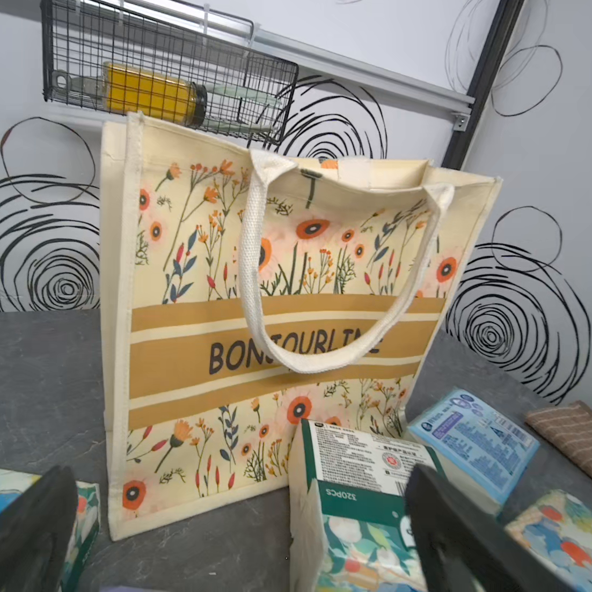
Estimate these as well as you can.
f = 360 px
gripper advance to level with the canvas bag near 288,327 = 22.9 centimetres
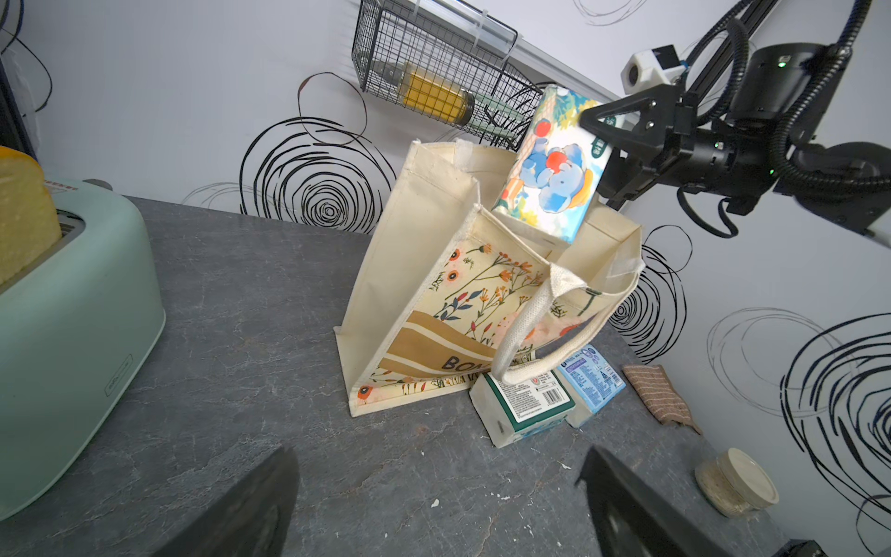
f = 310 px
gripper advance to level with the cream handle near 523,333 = 20.4 centimetres
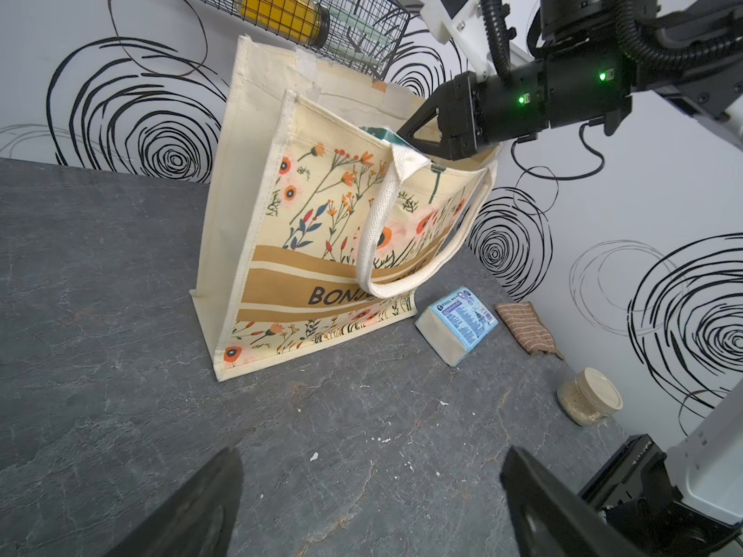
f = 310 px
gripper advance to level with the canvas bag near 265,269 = 20.6 centimetres
